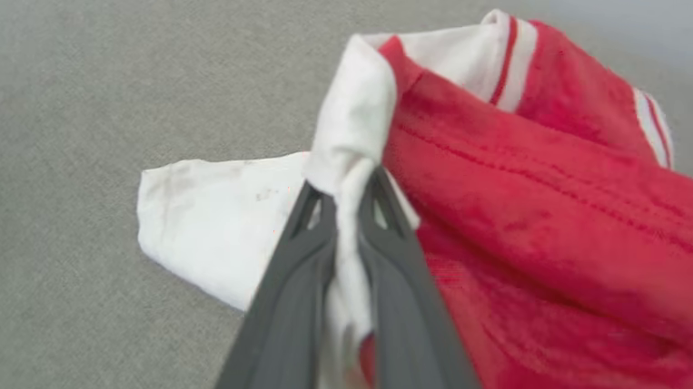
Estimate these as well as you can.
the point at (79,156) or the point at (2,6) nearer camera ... point at (79,156)
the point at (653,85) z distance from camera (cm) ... 29.9
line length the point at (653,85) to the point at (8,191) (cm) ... 45.0
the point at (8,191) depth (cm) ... 29.7
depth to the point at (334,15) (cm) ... 34.3
